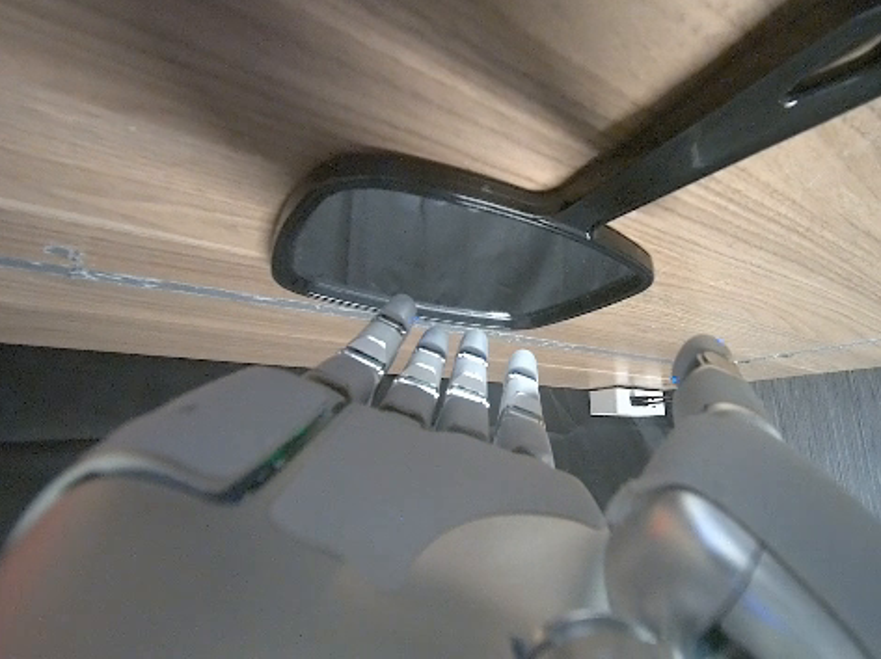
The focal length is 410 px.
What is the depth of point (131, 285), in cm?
24.9
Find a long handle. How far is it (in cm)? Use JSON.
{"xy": [826, 56], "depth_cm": 9.4}
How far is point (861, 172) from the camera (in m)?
0.150
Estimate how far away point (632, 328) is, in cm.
36.0
